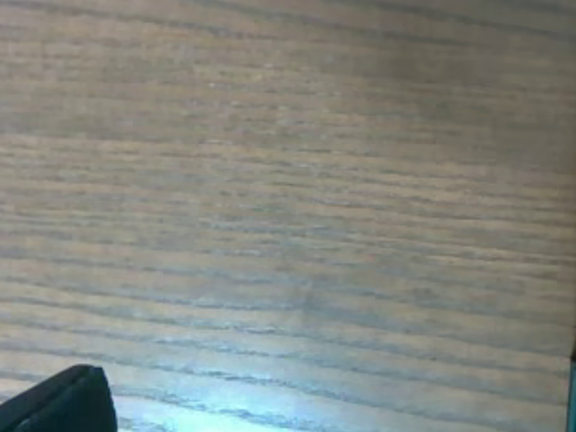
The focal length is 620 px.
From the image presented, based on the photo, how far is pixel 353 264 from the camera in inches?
10.66

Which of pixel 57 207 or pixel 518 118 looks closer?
pixel 518 118

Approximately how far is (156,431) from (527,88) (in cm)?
22.2

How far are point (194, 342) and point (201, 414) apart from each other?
3.1 centimetres

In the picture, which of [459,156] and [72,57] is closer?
[459,156]

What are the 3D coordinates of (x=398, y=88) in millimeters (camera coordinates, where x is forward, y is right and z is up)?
(271, 50, 58)

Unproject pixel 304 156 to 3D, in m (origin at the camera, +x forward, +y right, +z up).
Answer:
(0.275, 0.008, 0.027)

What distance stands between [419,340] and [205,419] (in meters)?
0.098

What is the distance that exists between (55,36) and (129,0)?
3.7 cm

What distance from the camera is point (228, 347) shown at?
276mm

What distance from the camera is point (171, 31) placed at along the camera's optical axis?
0.285 meters

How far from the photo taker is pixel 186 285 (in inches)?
11.02

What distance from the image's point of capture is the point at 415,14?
0.889ft

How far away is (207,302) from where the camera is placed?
27.8 cm

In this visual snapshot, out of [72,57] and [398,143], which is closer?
[398,143]

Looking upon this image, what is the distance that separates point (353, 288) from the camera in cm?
27.0

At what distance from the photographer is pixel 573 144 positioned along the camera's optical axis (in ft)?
0.852

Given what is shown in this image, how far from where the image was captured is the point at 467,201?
265 mm

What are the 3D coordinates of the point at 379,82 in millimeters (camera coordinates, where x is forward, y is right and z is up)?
(272, 42, 60)

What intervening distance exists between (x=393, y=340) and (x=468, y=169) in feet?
0.269

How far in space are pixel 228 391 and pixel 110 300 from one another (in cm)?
6.5
